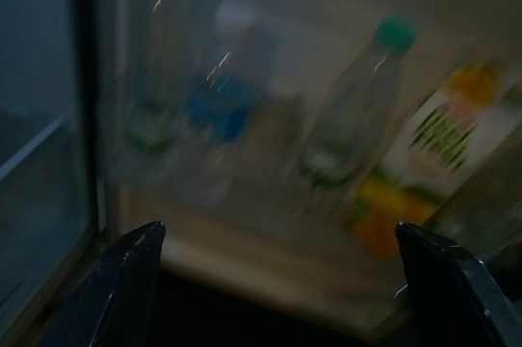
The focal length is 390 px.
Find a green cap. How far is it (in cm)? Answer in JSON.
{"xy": [392, 35], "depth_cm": 31.6}
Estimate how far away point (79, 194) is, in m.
0.575
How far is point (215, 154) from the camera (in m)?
0.365
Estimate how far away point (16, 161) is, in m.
0.433
